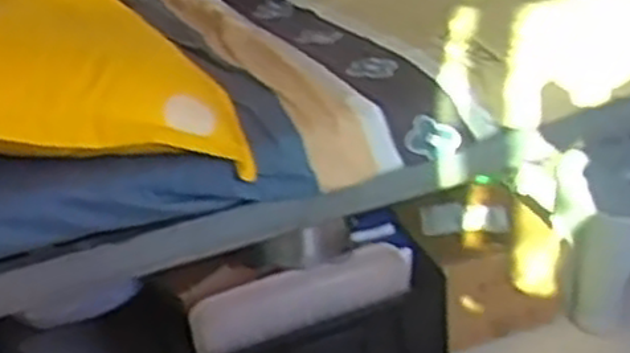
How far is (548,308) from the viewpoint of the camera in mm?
1406

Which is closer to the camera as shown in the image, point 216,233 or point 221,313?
point 216,233

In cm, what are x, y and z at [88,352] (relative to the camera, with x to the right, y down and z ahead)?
(-38.8, 30.1, 157.0)

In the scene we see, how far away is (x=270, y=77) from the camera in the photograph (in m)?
1.081

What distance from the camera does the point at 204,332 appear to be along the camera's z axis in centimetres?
123.5

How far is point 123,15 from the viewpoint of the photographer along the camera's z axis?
4.094 feet

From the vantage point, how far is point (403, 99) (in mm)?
1086

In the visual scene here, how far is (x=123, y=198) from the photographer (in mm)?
954

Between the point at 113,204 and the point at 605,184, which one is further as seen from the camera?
the point at 605,184

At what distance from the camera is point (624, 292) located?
4.524ft

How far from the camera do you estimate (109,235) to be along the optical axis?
969 millimetres

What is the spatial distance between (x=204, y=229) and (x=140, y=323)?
0.602 m

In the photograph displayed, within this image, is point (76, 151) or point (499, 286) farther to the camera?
point (499, 286)

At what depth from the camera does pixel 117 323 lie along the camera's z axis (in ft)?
5.043

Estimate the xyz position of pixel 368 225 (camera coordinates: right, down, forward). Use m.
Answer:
(0.077, 0.071, 1.321)

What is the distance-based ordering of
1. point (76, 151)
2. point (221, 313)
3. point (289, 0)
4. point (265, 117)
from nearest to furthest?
point (76, 151), point (265, 117), point (221, 313), point (289, 0)

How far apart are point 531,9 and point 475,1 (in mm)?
93

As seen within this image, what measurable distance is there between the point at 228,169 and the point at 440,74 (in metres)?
0.298

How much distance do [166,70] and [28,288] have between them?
291 mm

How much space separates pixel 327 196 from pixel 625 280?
58.8 cm

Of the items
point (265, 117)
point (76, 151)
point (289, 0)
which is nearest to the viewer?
point (76, 151)

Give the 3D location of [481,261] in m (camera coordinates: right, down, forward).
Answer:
(0.247, 0.126, 1.362)

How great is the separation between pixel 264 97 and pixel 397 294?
1.292ft
